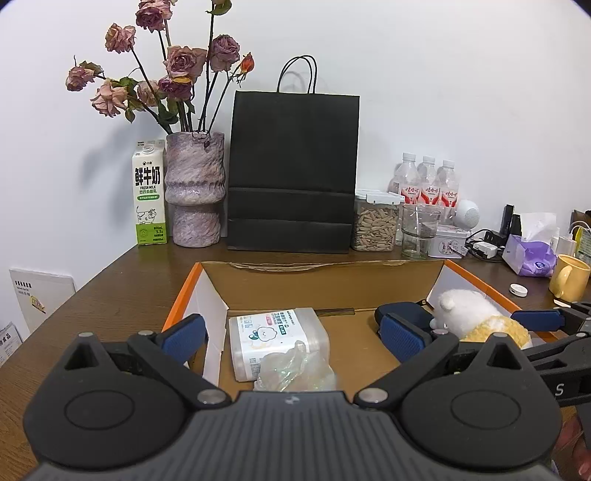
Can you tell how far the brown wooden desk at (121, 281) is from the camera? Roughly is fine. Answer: Roughly 39 centimetres.
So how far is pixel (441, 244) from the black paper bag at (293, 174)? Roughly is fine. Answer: Roughly 36 centimetres.
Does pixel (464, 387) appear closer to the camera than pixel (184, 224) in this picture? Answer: Yes.
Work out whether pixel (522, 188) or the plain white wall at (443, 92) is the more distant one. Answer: Pixel (522, 188).
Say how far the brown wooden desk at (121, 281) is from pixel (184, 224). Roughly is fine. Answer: Roughly 19 centimetres.
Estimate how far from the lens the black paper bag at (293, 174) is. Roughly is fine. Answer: Roughly 53 centimetres.
